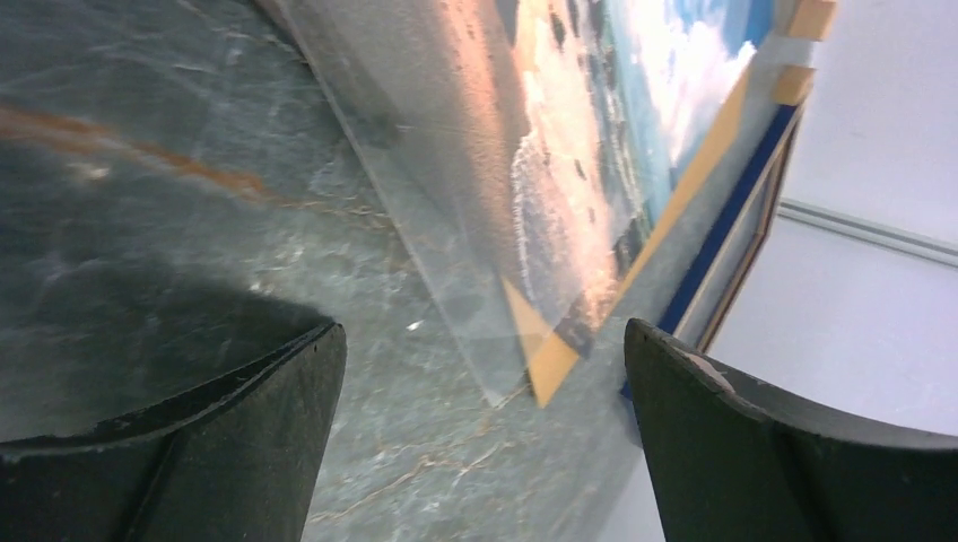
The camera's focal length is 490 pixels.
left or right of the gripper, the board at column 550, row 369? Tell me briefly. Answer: Right, as far as I can tell.
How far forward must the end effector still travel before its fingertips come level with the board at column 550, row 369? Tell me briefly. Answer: Around 60 millimetres forward.
